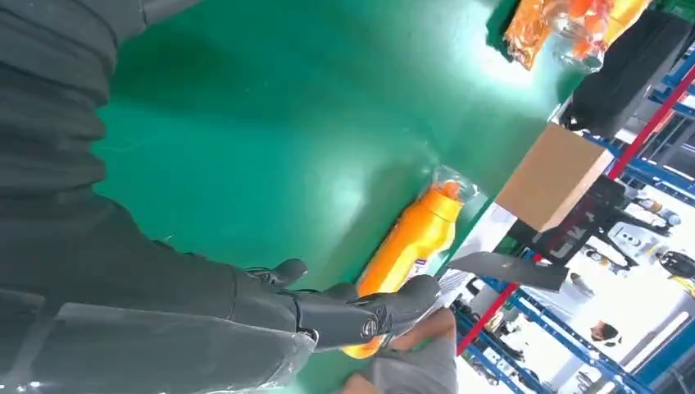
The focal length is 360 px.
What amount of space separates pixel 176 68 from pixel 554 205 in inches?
28.98

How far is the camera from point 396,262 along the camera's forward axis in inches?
16.59

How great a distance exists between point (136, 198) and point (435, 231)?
0.318 metres

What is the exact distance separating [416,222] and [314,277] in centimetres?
13.5

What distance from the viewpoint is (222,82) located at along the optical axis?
18.1 cm

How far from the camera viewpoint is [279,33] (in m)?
0.187

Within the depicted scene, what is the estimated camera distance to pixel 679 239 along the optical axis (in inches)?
104.66

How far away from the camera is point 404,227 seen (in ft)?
1.397

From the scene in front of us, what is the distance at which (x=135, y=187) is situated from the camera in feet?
0.597

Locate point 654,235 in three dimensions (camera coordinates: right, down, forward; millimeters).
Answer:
(2357, 284, 2701)

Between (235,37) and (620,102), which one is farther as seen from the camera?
(620,102)

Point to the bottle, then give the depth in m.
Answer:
(406,247), 0.417 m

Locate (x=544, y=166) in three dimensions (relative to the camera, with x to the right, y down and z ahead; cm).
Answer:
(39.6, -6.6, 71.2)

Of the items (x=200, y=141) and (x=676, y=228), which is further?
(x=676, y=228)

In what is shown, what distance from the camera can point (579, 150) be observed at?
68.0cm

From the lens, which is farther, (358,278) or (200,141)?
(358,278)

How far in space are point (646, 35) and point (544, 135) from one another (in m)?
0.243

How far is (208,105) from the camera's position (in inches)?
7.21
